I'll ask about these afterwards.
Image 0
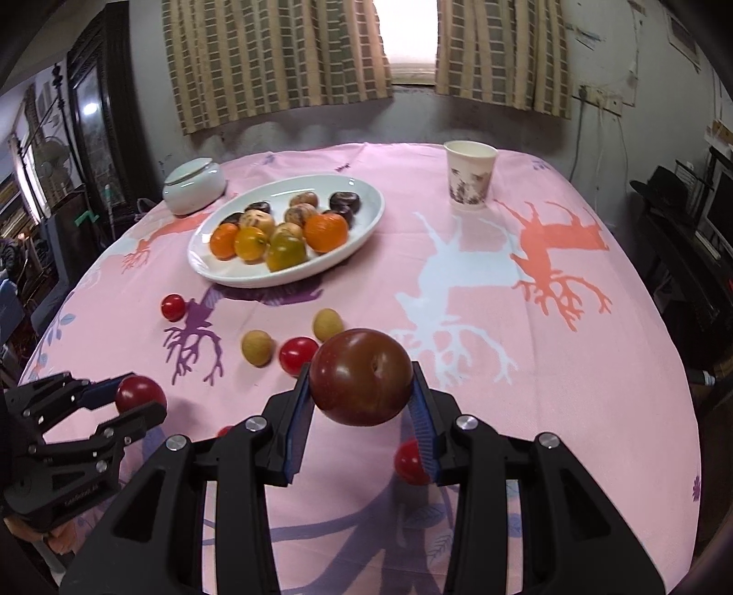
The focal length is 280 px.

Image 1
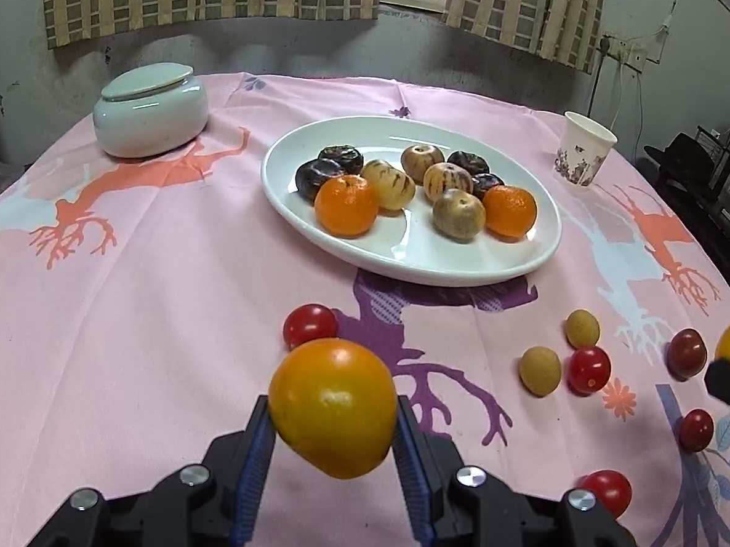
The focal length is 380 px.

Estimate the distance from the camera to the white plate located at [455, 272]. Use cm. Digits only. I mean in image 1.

21.0

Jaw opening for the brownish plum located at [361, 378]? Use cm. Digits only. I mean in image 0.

3.9

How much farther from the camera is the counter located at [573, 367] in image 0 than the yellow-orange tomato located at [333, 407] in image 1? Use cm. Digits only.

7.6

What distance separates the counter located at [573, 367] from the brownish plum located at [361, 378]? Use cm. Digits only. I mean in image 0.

18.6

